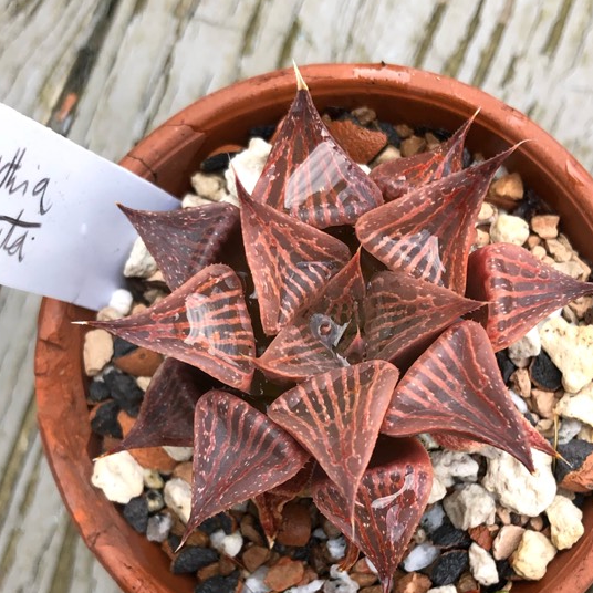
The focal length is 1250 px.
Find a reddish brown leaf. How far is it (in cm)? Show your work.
Pixel: (198, 326)
Endpoints: (94, 322), (253, 337)
Apparent size = √((253 − 94)² + (337 − 322)²) = 160 px
Actual size ≈ 1.9 cm
Distance = focal length × actual size / apparent size = 1250 × 1.9 / 160 = 14.8 cm
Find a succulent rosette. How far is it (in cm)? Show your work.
Pixel: (337, 335)
Endpoints: (183, 539), (506, 154)
Apparent size = √((506 − 183)² + (539 − 154)²) = 503 px
Actual size ≈ 6.2 cm
Distance = focal length × actual size / apparent size = 1250 × 6.2 / 503 = 15.4 cm
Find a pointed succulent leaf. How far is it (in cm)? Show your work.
Pixel: (382, 505)
Endpoints: (363, 552), (408, 438)
Apparent size = √((408 − 363)² + (552 − 438)²) = 123 px
Actual size ≈ 1.5 cm
Distance = focal length × actual size / apparent size = 1250 × 1.5 / 123 = 15.2 cm
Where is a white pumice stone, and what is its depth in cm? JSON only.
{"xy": [578, 352], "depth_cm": 18.0}
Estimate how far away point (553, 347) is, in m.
0.18
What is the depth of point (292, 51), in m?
0.21
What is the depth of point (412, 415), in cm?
14.5
